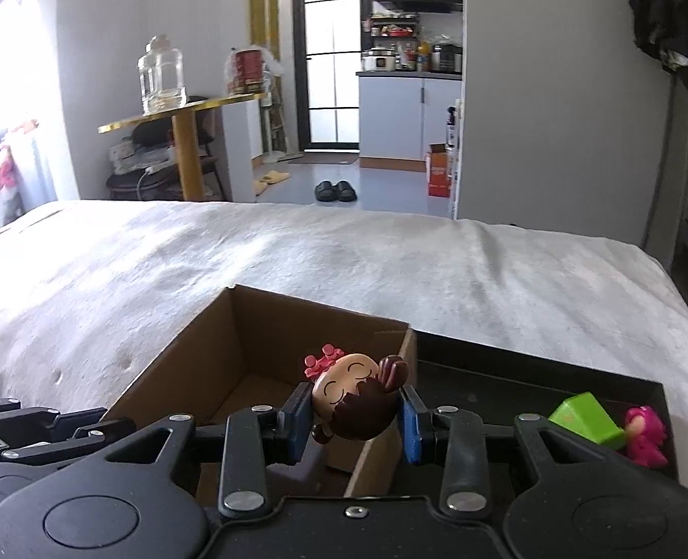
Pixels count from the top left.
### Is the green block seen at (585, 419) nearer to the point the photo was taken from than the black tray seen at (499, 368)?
Yes

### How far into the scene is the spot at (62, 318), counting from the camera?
16.4 in

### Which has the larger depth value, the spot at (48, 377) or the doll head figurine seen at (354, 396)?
The spot at (48, 377)

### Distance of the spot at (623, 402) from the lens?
10.1 in

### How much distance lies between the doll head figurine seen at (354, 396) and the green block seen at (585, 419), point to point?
7.7 in

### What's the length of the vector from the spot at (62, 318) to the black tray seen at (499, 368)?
21.3 in

